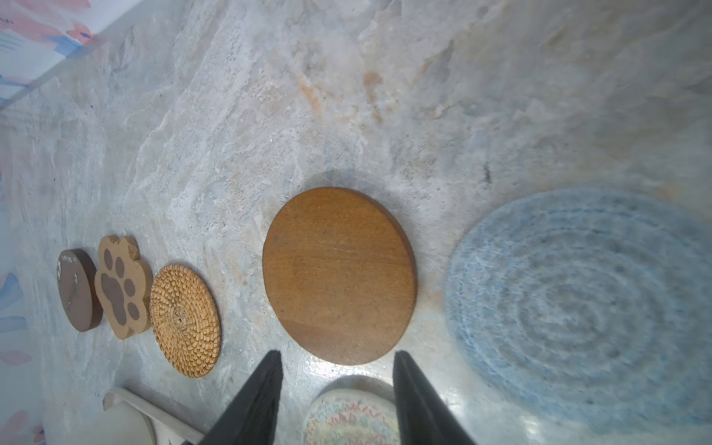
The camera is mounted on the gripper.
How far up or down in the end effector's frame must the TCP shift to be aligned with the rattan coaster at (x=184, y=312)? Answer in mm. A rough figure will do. Down by 96 millimeters.
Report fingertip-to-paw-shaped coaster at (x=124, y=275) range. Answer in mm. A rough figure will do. 308 millimeters.
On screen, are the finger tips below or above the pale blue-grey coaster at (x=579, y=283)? Below.
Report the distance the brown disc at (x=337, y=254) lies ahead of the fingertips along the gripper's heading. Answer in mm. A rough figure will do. 71 millimeters.
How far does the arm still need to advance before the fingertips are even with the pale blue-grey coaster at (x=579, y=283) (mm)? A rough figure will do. 27 millimeters.
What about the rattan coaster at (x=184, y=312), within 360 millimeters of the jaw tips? Yes.
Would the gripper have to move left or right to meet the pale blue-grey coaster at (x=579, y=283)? Right.
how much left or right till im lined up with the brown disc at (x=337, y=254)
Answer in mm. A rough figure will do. Right by 2 millimeters.
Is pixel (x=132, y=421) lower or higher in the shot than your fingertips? Lower.
